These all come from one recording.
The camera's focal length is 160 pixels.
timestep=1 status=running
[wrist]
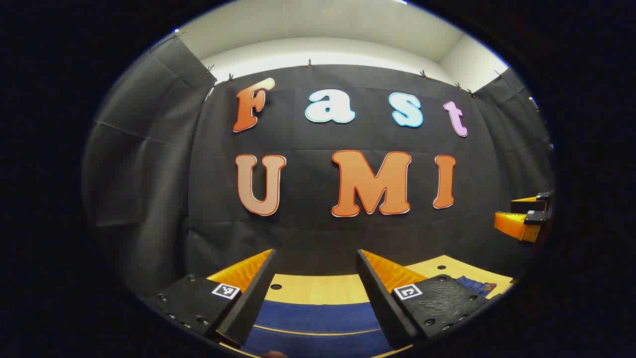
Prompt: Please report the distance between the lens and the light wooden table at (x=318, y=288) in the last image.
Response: ~63.1 cm.

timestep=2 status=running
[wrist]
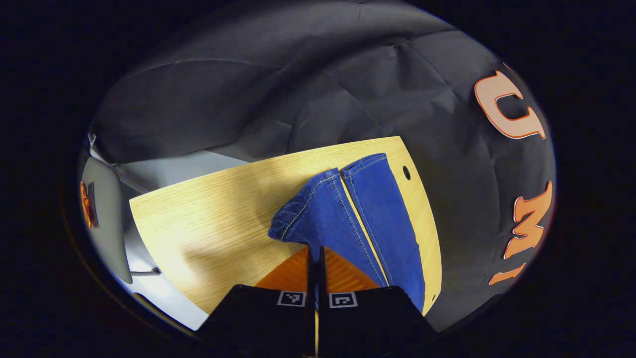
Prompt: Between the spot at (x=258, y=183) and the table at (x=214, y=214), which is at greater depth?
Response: The spot at (x=258, y=183).

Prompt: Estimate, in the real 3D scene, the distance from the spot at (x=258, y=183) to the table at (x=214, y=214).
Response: ~7.4 cm.

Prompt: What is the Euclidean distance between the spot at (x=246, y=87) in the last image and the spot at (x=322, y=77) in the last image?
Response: ~30.6 cm.

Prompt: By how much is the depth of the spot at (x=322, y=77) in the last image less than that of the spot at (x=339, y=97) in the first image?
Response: 21.7 cm.

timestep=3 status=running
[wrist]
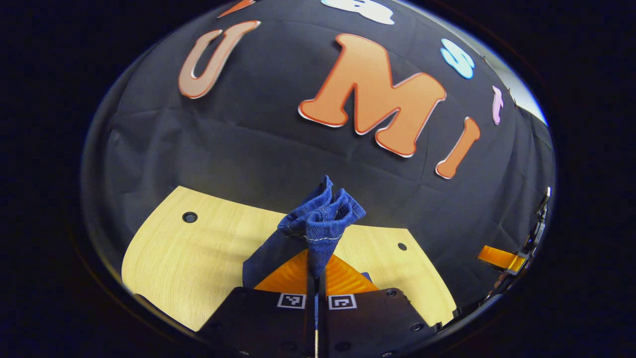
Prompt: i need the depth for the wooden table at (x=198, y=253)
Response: ~32.2 cm.

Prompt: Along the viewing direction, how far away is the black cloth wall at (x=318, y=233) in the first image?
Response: ~72.7 cm.

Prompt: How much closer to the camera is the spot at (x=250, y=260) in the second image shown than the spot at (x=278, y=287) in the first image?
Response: 46.2 cm.

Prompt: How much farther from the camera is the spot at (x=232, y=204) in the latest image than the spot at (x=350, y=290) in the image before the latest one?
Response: 51.7 cm.

